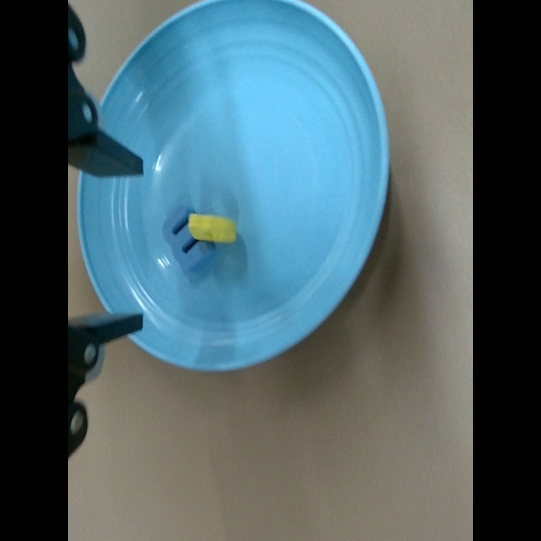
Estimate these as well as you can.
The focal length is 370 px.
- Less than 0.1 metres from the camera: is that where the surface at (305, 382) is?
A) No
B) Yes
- A
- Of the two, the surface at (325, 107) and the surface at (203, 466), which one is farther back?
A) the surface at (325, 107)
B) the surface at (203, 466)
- B
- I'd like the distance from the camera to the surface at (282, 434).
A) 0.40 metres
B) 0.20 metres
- B
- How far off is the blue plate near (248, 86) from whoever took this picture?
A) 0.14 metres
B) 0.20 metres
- B
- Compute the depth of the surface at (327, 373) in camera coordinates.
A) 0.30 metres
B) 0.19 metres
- B
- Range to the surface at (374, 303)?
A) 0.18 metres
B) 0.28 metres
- A
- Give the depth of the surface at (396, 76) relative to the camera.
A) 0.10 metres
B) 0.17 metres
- B
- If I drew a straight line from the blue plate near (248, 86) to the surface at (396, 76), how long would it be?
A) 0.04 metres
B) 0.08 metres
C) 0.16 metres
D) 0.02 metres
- B
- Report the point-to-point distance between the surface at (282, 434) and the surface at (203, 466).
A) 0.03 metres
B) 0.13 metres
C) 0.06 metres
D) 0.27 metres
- C
